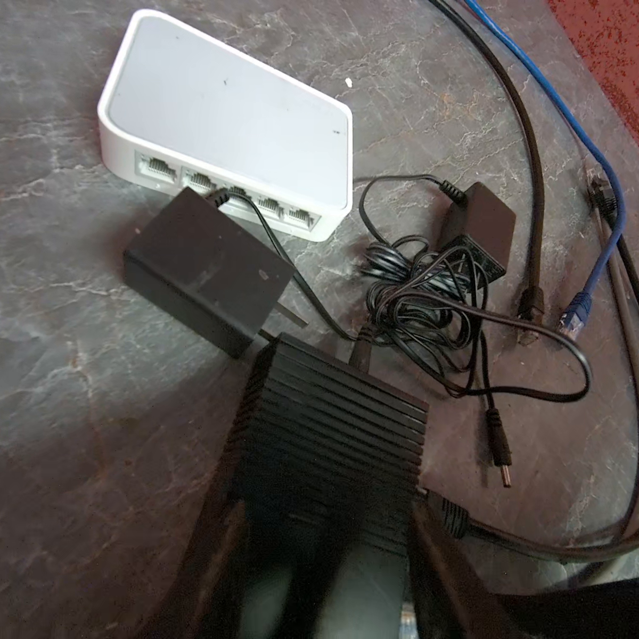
Query: Which way should a virtual pan shift the view, left or right, so that the black adapter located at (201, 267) drifts toward the centre?
Result: left
Query: After a vertical cut through the gripper's center, which piece, right or left, should I keep to hold on to the black adapter?
Result: left
Query: If the photo were flipped vertically, which side would the white network box located at (208, 121) be on, left or right?
Result: left
